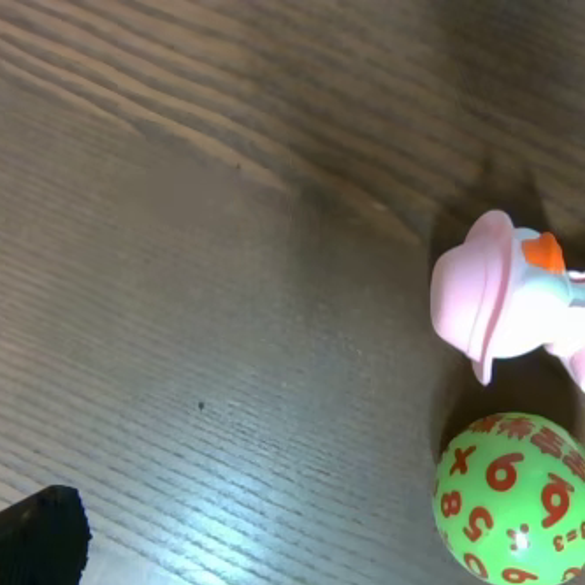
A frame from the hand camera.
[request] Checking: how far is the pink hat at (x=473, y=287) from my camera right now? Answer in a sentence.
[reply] From the lens, the pink hat at (x=473, y=287) is about 0.217 m away.
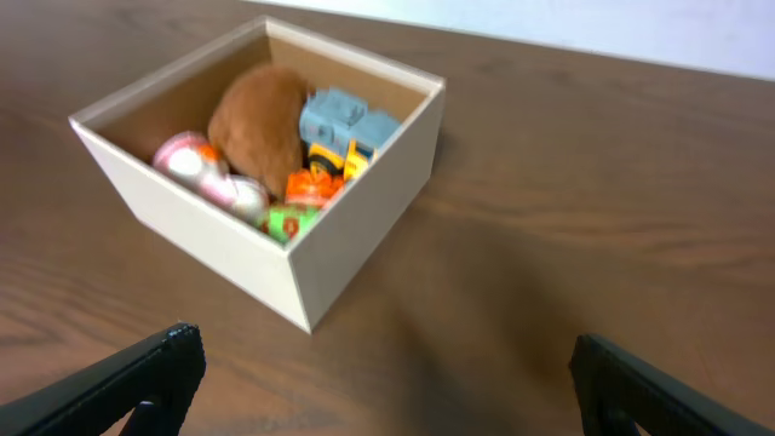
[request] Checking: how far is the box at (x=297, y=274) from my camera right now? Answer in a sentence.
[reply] From the lens, the box at (x=297, y=274) is about 0.217 m away.
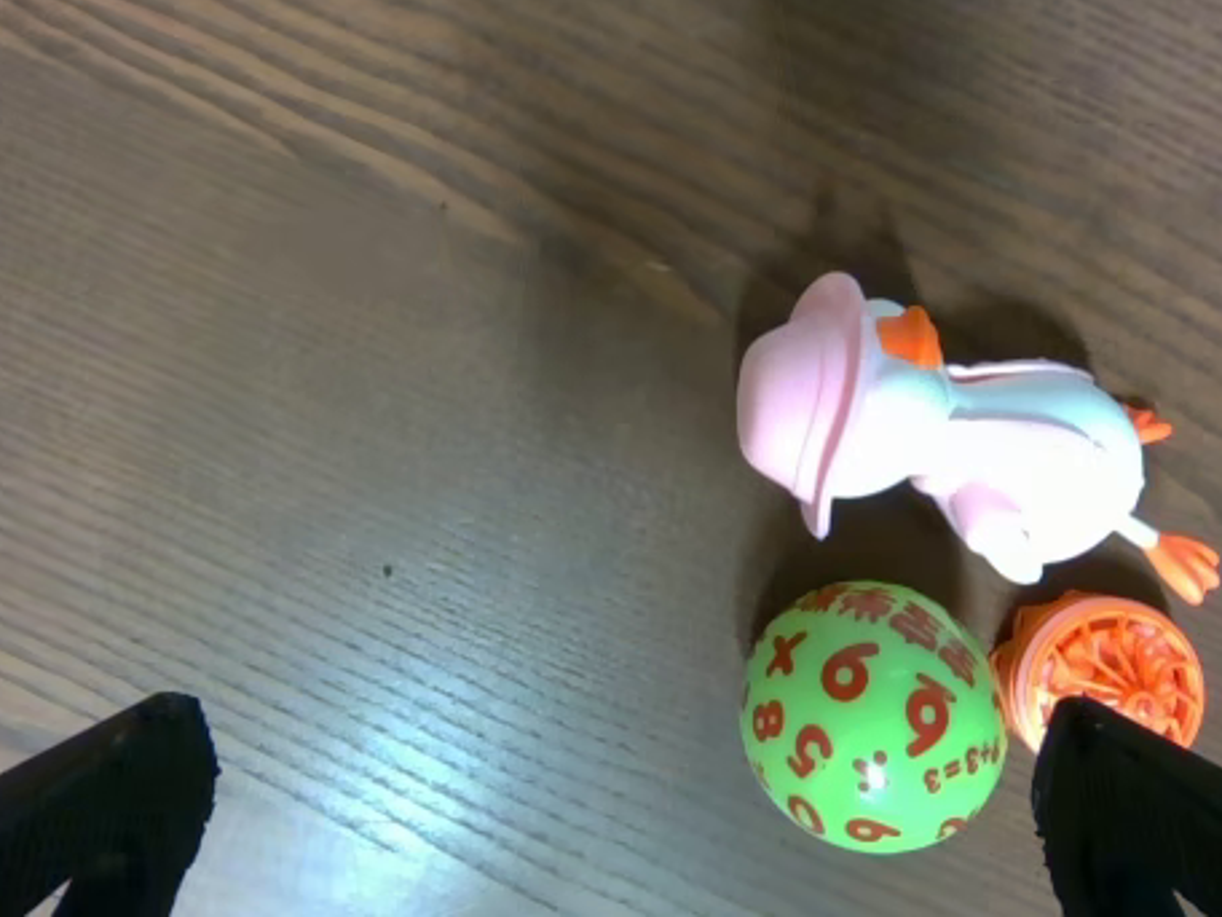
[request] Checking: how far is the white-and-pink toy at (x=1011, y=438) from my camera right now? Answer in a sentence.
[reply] From the lens, the white-and-pink toy at (x=1011, y=438) is about 0.216 m away.
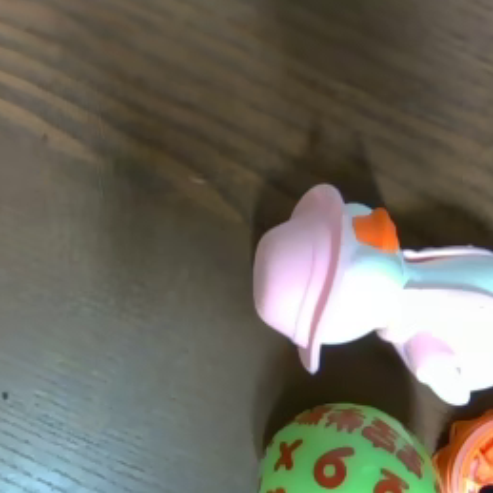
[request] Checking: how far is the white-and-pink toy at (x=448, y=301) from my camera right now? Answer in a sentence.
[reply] From the lens, the white-and-pink toy at (x=448, y=301) is about 0.216 m away.
